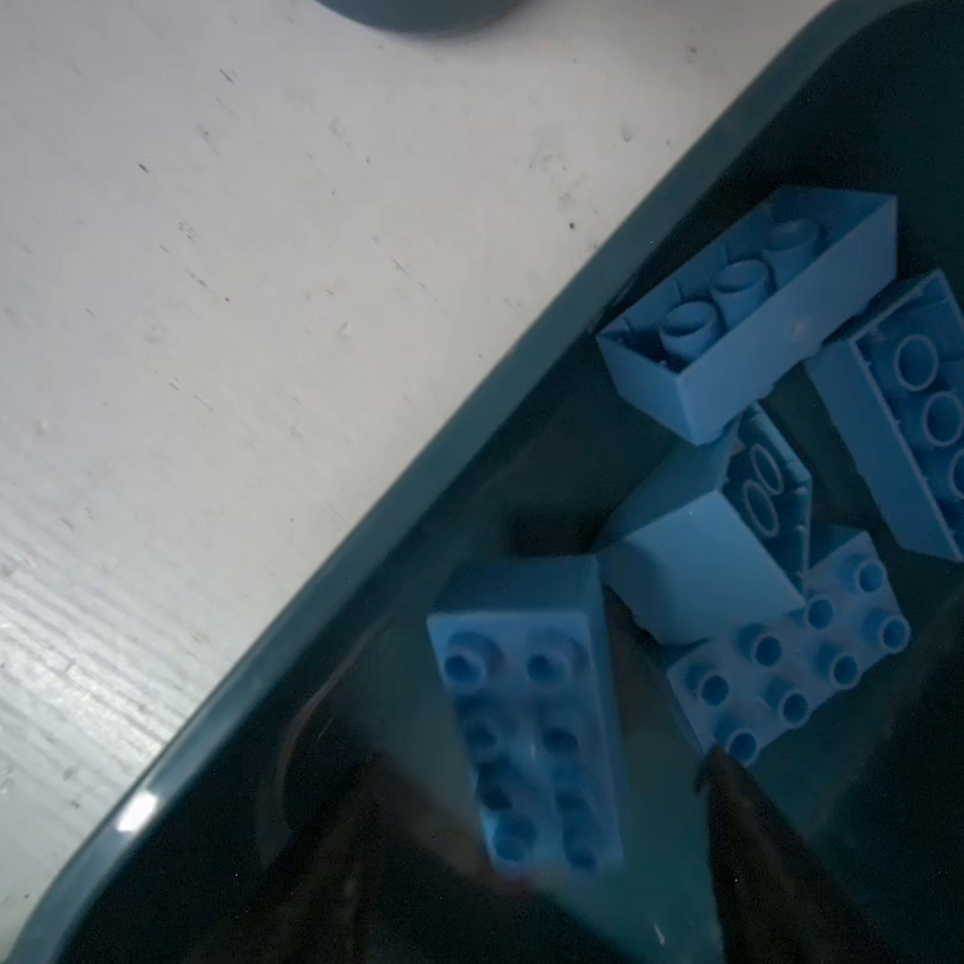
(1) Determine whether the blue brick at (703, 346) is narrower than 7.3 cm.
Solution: yes
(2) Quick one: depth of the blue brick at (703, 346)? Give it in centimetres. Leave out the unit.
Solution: 11.9
